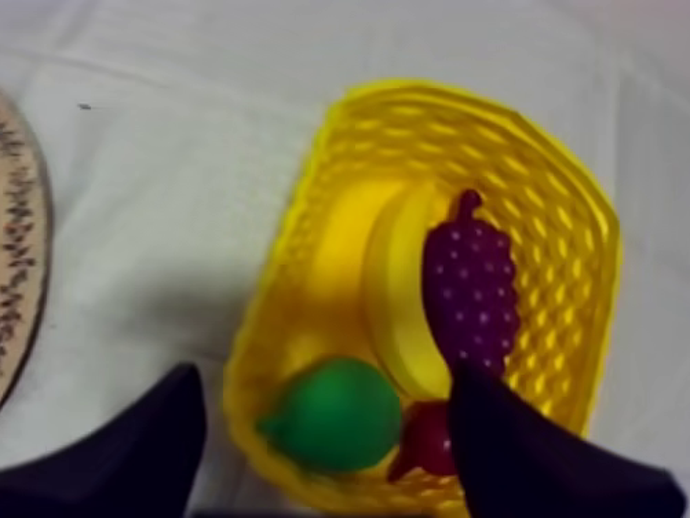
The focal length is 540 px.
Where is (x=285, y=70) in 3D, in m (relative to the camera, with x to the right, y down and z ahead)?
(-0.042, -0.132, 0.360)

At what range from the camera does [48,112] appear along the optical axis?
0.321 metres

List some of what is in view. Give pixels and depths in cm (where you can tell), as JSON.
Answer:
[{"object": "green pear", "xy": [339, 413]}, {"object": "yellow basket", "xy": [477, 110], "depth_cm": 27.2}, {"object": "banana", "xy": [401, 277], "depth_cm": 31.3}, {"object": "small red fruit", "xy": [429, 440], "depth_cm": 28.1}]

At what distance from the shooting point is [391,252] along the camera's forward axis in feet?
1.035

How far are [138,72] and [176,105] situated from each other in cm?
4.1

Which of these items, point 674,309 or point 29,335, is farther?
point 674,309

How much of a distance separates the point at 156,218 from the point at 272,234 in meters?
0.075

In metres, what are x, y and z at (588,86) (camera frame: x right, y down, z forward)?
(0.213, -0.151, 0.416)

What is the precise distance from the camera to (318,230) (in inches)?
13.15

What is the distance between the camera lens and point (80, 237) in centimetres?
30.9

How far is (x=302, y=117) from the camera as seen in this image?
0.355 m

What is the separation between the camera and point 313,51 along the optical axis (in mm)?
367

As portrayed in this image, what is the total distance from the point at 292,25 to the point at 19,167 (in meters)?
0.218

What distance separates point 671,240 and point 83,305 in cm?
45.7

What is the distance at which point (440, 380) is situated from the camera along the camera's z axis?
1.021 ft

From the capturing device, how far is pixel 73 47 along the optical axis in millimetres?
333

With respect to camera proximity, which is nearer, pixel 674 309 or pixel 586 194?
pixel 586 194

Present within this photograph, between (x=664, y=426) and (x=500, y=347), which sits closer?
(x=500, y=347)
